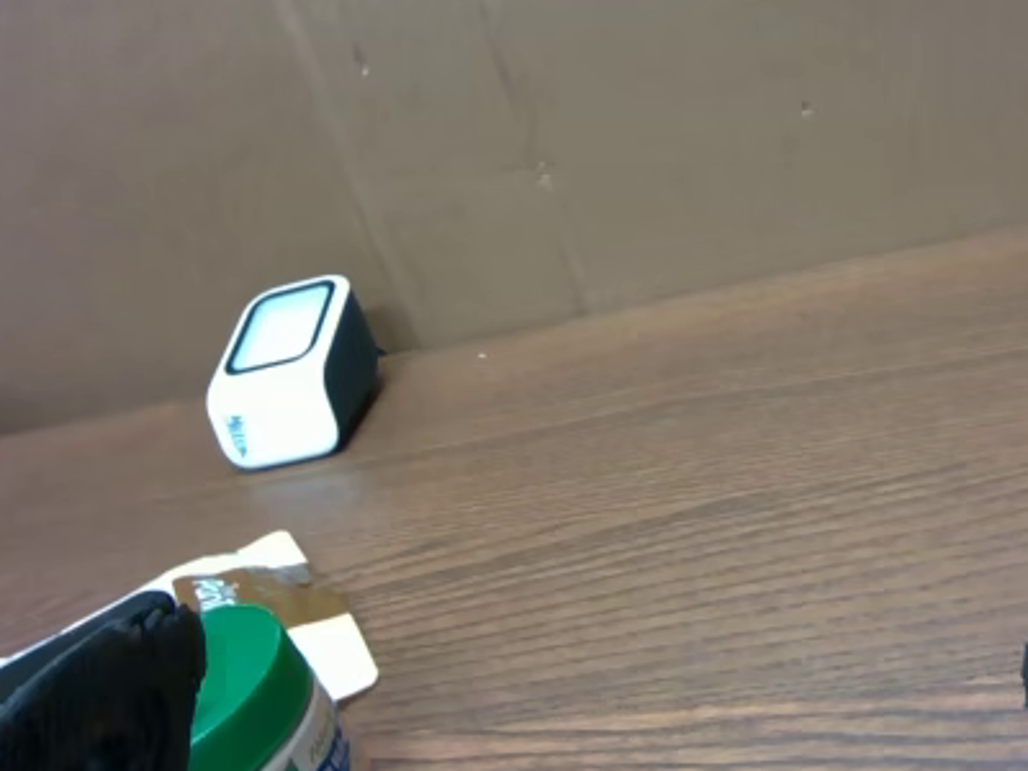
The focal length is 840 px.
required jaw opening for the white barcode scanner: 118 millimetres
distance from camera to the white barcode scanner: 552 millimetres
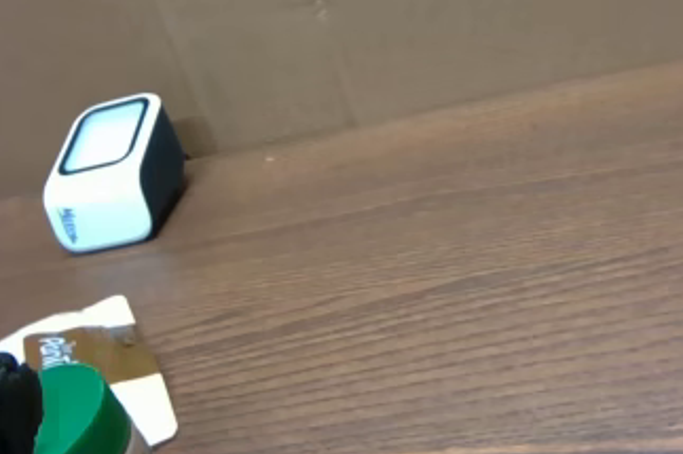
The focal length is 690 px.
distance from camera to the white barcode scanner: 548 millimetres
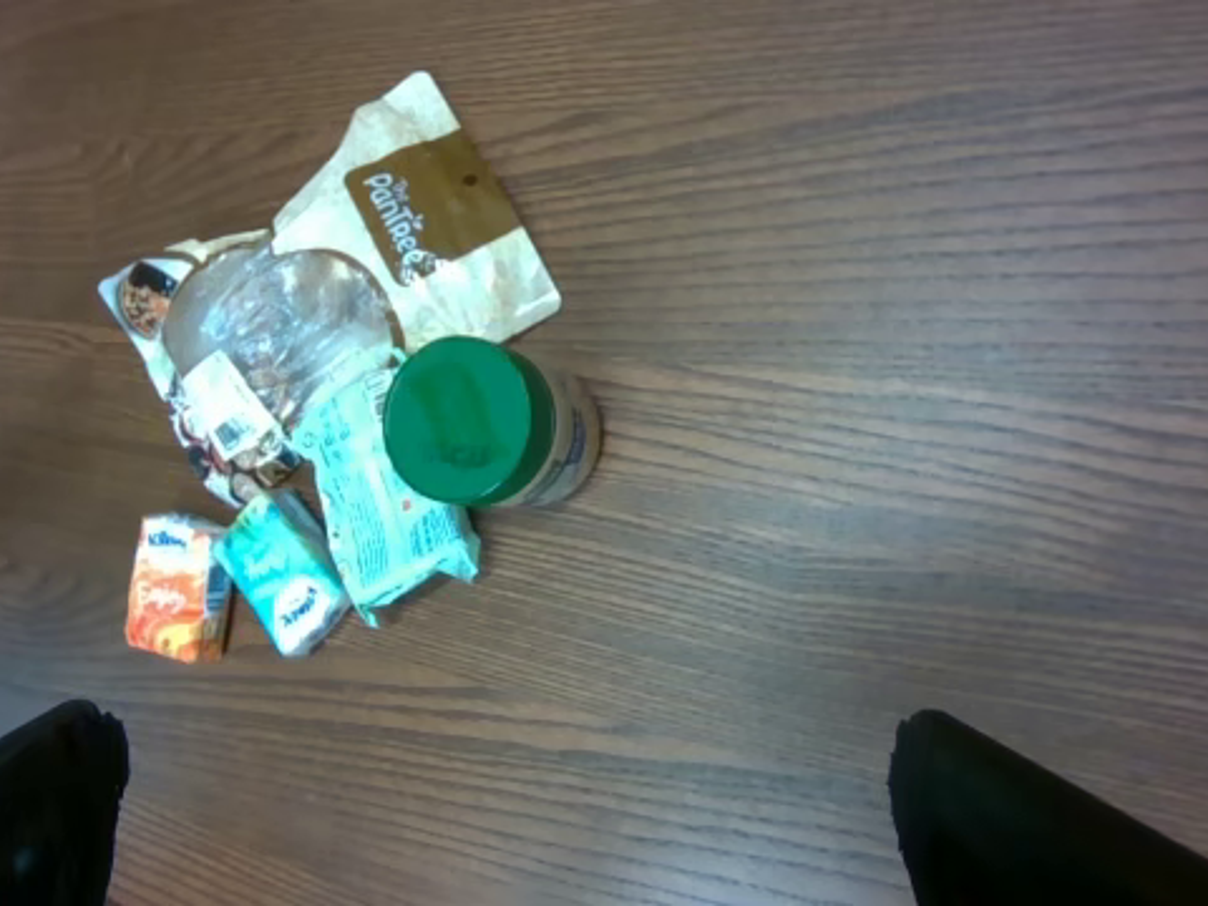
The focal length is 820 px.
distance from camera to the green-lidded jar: 309 millimetres
